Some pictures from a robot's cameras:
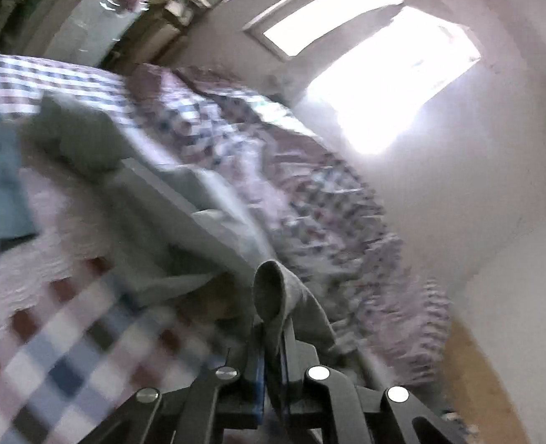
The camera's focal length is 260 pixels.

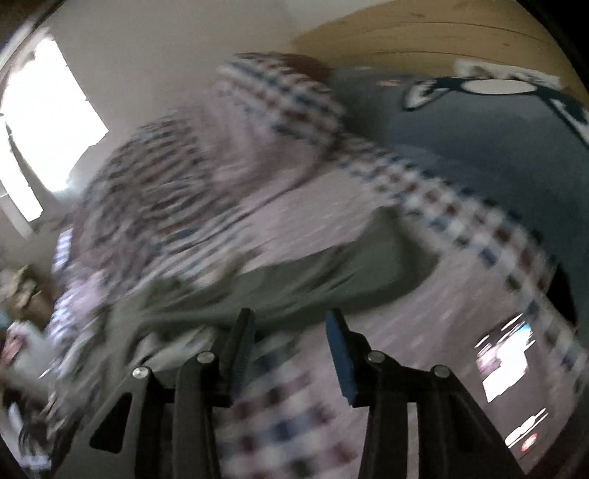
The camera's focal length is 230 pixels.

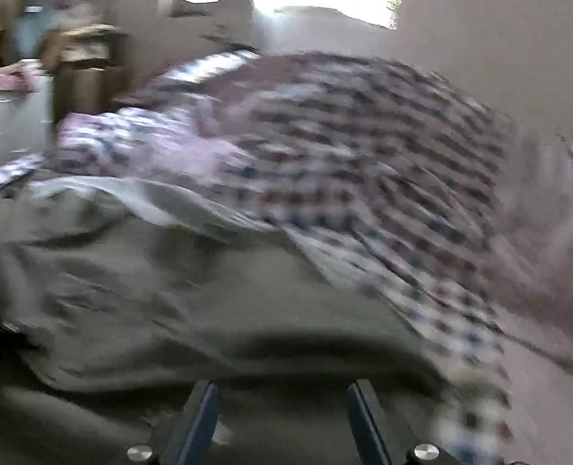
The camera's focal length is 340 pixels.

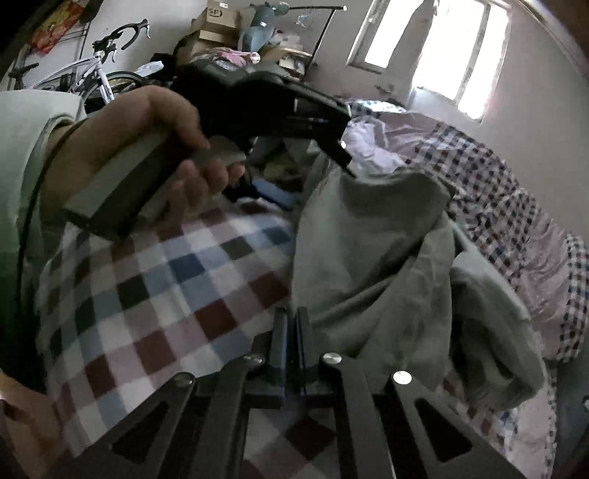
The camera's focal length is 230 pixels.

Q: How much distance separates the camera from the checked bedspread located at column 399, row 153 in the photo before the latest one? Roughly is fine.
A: 663 millimetres
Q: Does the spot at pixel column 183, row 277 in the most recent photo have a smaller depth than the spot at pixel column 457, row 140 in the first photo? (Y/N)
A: Y
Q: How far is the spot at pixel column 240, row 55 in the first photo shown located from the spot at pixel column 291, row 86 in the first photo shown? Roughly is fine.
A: 356 millimetres
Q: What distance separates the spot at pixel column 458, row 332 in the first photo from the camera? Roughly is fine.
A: 1131 millimetres
